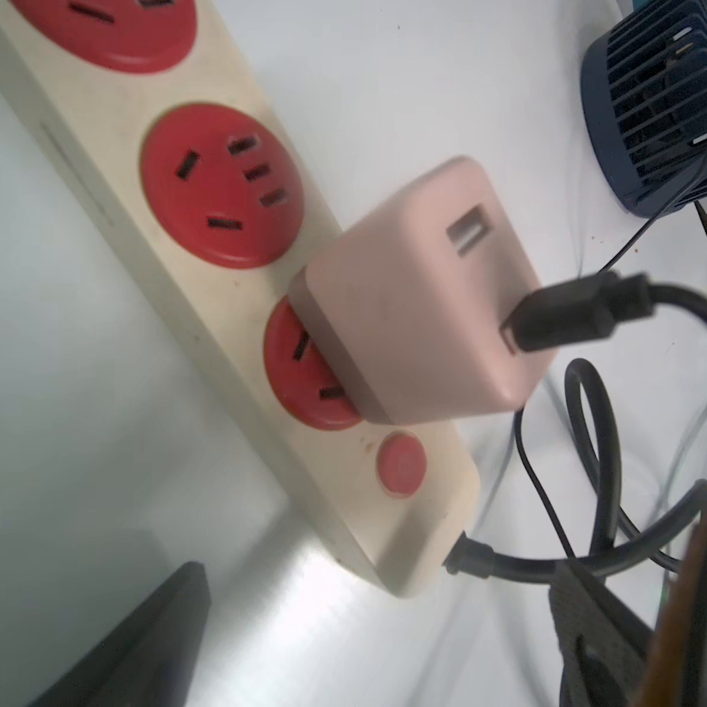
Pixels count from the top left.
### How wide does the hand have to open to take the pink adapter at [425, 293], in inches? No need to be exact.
around 2 in

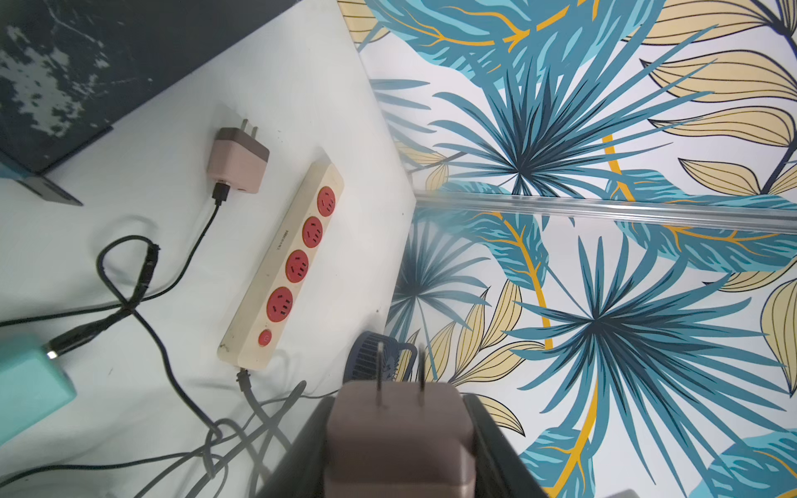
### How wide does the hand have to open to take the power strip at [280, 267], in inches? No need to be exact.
around 2 in

